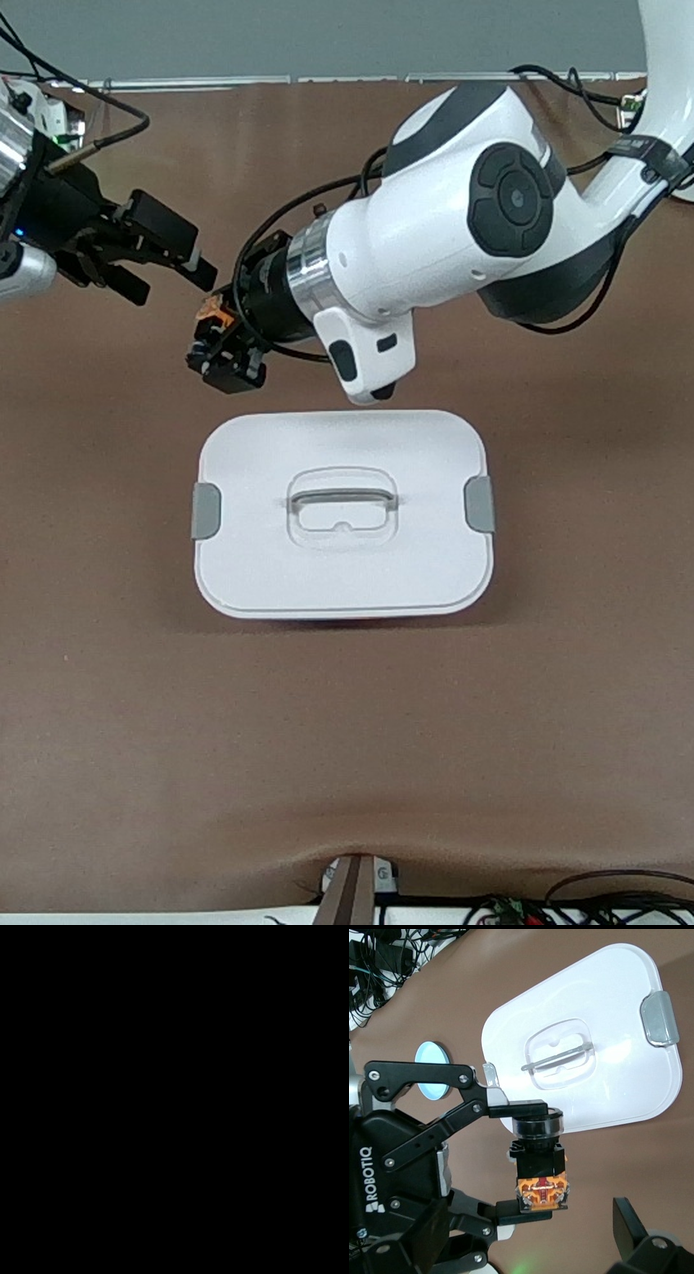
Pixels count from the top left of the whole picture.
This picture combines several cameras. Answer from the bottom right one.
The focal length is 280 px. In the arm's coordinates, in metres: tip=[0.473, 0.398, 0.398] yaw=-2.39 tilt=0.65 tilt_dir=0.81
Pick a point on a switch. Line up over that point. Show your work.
Switch: pixel (541, 1169)
Going straight down, the gripper lands at: (681, 1106)
Offset right in the picture ≈ -0.020 m
Offset up in the picture ≈ 0.004 m
Picture right, in the arm's axes = (cos(yaw), sin(yaw)) = (cos(-2.39), sin(-2.39)) = (-0.731, -0.683)
Picture up, in the arm's axes = (-sin(yaw), cos(yaw)) = (0.683, -0.731)
Move = offset right · picture right + offset up · picture up = -0.020 · (-0.731, -0.683) + 0.004 · (0.683, -0.731) = (0.017, 0.011) m
New position = tip + move = (0.473, 0.398) + (0.017, 0.011) = (0.490, 0.409) m
Length of the move = √(0.017² + 0.011²) = 0.02025 m
Lined up already (within 0.02 m)? 0.02025 ≥ 0.02, so no
